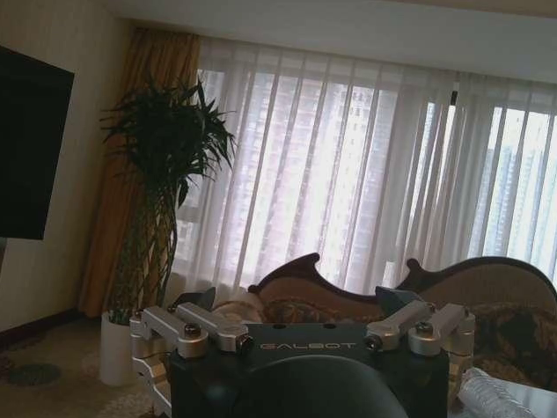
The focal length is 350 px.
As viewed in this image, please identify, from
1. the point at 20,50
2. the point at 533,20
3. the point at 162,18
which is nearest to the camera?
the point at 533,20

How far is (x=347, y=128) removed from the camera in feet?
8.610

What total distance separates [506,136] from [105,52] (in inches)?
115.89

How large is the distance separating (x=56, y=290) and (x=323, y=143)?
2.197 metres

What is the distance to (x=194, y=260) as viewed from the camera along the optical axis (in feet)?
8.917

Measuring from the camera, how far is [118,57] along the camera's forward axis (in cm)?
257.8

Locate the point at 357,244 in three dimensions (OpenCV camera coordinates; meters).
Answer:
(0.589, 0.261, 2.576)

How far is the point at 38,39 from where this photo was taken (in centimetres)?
198.0

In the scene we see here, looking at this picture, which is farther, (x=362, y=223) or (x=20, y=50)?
(x=362, y=223)

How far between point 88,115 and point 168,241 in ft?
3.630

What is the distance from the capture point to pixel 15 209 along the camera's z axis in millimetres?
1803

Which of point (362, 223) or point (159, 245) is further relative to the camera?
point (362, 223)

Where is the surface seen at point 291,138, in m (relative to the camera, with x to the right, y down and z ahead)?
(0.101, -0.539, 2.664)

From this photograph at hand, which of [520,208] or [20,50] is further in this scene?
[520,208]

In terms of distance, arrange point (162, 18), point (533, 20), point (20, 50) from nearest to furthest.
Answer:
point (533, 20)
point (20, 50)
point (162, 18)

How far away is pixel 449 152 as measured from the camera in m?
2.563

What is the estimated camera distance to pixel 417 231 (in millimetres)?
2546

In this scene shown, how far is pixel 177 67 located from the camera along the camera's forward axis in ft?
8.660

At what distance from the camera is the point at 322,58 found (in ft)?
8.733

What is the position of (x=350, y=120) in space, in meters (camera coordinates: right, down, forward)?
(0.545, -0.671, 2.624)

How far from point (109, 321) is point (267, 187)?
1.393 m

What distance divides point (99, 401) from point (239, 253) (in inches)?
50.70

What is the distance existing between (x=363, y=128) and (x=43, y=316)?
262.7 centimetres
